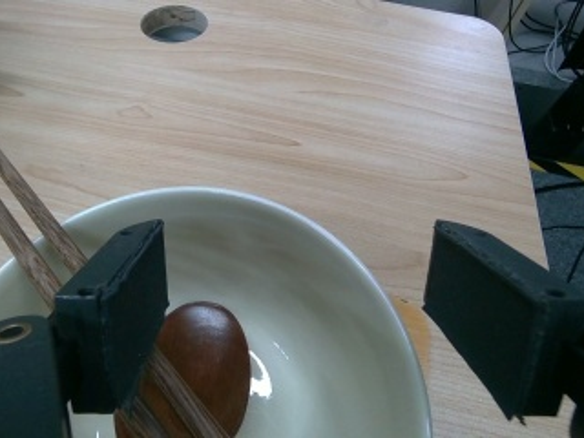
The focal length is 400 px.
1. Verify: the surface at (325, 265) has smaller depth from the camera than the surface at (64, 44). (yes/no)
Yes
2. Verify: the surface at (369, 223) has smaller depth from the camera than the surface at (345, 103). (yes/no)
Yes
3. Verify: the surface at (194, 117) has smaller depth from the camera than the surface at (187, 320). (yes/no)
No
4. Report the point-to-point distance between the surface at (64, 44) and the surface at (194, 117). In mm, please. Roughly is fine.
Roughly 120 mm
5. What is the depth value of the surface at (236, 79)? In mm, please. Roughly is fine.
Roughly 263 mm
